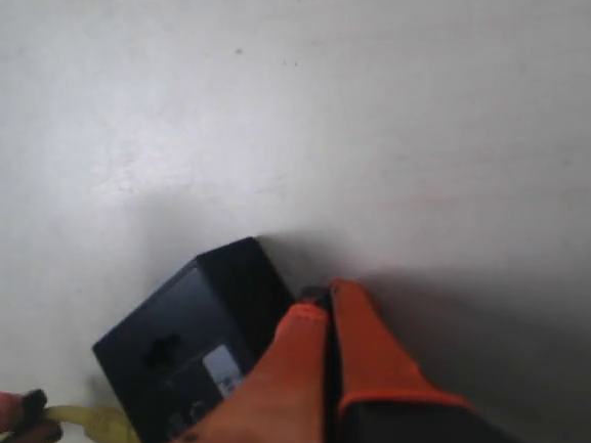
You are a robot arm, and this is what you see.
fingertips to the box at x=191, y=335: 34 millimetres
